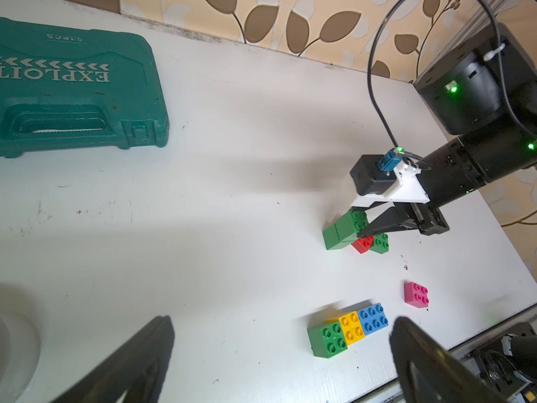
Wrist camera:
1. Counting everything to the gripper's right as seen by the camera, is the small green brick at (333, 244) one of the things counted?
yes
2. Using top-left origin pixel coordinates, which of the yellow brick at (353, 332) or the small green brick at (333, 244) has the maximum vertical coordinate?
the yellow brick
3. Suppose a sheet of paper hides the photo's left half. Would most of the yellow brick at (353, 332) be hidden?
no
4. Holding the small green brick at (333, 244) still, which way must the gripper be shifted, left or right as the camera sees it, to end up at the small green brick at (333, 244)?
right
